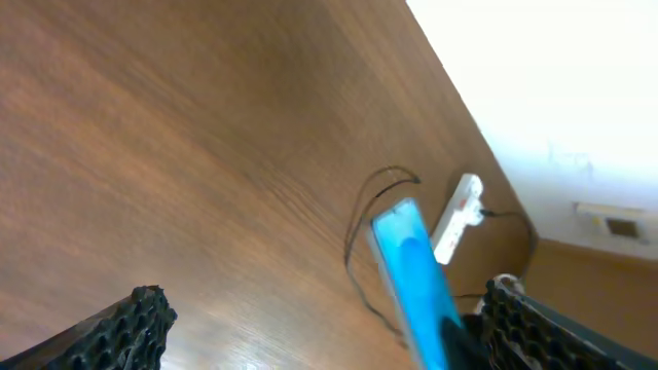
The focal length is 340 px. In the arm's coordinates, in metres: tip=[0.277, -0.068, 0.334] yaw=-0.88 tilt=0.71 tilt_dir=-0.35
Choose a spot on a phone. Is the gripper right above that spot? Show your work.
Phone: at (401, 245)
Spot straight below the gripper: (142, 183)
Gap right in the picture ≈ 0.127 m
Gap up in the picture ≈ -0.025 m
Picture right, in the arm's axes = (cos(yaw), sin(yaw)) = (cos(-0.88), sin(-0.88)) = (0.637, -0.771)
Picture up, in the arm's axes = (-sin(yaw), cos(yaw)) = (0.771, 0.637)
Move = gap right × picture right + gap up × picture up = 0.127 × (0.637, -0.771) + (-0.025) × (0.771, 0.637) = (0.062, -0.114) m
New position = tip + move = (0.277, -0.068) + (0.062, -0.114) = (0.339, -0.182) m
Distance to move = √(0.062² + (-0.114)²) = 0.130 m
Lined up (within 0.02 m)? 0.130 ≥ 0.02, so no
